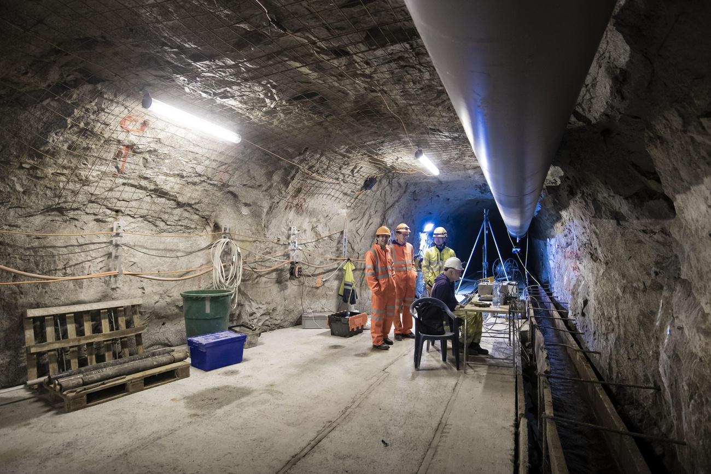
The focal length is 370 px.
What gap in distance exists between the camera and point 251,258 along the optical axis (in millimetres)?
6836

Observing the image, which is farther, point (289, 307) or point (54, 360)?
point (289, 307)

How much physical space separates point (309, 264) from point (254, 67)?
16.0 feet

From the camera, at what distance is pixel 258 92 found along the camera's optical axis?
433 cm

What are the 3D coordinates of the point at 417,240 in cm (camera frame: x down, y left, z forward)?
(13, -209, 1250)

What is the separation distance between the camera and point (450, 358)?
17.4 ft

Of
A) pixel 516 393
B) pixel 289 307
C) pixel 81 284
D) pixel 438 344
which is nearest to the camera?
pixel 516 393

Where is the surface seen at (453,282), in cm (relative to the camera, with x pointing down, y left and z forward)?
(66, -139, 530)

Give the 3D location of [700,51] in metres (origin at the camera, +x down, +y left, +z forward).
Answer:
(-0.80, -1.49, 1.61)

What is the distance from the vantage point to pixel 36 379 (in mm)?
4043

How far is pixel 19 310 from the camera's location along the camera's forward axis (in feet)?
13.6

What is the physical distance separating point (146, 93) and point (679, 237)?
4.93 meters

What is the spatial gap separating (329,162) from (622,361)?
5396mm

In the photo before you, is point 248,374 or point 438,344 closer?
point 248,374

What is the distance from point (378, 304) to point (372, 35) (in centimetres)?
369

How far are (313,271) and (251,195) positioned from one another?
237 centimetres

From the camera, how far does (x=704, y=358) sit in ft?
7.22

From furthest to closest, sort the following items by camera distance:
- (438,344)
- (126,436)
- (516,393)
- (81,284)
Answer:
1. (438,344)
2. (81,284)
3. (516,393)
4. (126,436)

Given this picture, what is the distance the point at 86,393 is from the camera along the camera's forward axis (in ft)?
11.7

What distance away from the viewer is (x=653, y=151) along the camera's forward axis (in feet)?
7.84

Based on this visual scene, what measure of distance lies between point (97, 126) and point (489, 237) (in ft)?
71.4

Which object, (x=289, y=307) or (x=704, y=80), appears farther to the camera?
(x=289, y=307)

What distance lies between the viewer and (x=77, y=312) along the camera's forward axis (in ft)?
14.7
